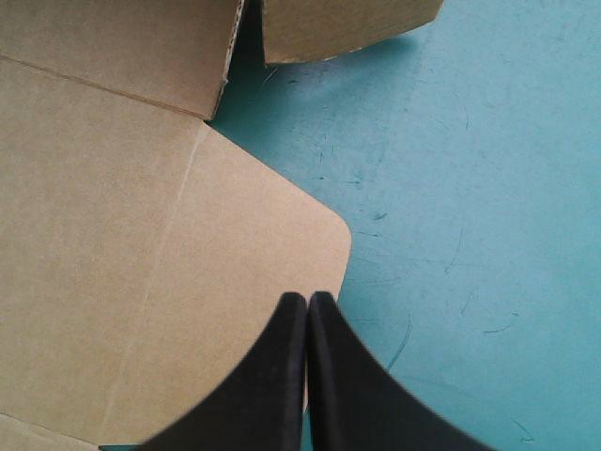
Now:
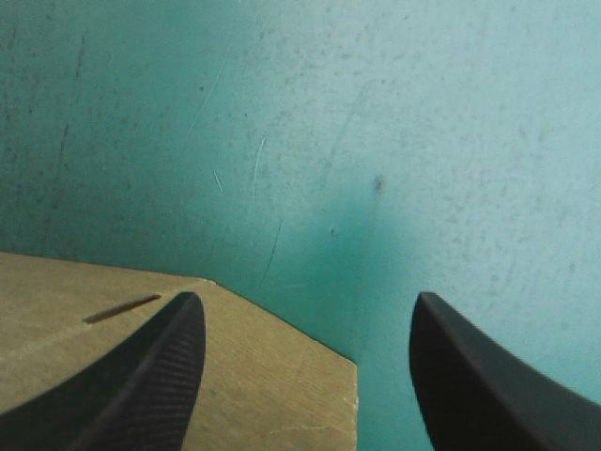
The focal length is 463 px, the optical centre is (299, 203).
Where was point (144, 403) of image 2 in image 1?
on the gripper
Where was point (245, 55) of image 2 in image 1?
out of view
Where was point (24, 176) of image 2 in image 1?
out of view
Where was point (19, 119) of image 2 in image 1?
out of view
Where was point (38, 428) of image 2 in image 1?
on the gripper
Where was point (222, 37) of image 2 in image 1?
out of view
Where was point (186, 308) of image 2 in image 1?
on the gripper
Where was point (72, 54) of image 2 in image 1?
out of view
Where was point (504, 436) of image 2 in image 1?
on the gripper
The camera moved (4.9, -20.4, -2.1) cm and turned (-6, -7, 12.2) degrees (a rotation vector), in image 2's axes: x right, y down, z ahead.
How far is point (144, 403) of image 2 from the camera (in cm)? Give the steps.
Same point in image 1: it moves with the camera, so can't triangulate
Depth ≈ 8.2 cm
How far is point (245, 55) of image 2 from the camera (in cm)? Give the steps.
Same point in image 1: out of view, so can't triangulate
Depth ≈ 27.3 cm
